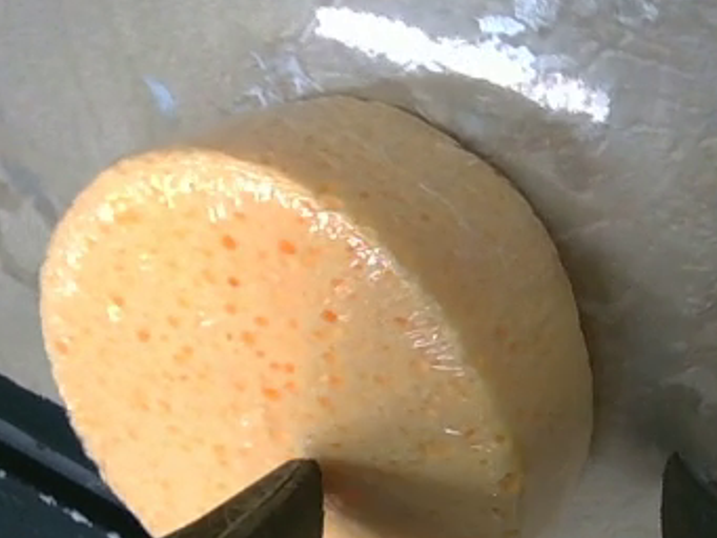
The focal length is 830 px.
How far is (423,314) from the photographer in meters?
0.126

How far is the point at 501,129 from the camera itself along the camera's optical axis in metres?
0.149

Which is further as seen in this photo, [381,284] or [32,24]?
[32,24]

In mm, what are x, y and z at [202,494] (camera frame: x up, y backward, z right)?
(-46, -172, -32)

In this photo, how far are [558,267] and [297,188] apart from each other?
0.049m

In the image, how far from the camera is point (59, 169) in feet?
0.734

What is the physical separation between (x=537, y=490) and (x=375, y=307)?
43 millimetres

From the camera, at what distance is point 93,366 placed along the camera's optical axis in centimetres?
17.4

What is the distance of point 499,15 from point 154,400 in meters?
0.096

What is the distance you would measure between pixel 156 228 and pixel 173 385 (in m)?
0.032

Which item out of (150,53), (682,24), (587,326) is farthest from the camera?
(150,53)

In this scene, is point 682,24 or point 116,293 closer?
point 682,24

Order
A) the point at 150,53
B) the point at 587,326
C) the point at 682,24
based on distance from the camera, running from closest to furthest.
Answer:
the point at 682,24, the point at 587,326, the point at 150,53

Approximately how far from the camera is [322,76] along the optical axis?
0.168 metres

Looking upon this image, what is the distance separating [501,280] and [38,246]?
0.500 ft

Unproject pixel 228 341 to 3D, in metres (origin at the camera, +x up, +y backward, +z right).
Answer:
(-0.013, -0.150, -0.022)

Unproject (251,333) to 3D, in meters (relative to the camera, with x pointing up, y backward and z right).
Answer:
(-0.011, -0.146, -0.018)

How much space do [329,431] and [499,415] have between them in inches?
1.27

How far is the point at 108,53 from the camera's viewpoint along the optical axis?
199 millimetres

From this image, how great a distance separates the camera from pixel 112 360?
17.0cm

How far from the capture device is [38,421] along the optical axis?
0.280 meters

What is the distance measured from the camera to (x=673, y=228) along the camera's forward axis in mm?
136

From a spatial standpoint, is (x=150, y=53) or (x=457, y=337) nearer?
(x=457, y=337)
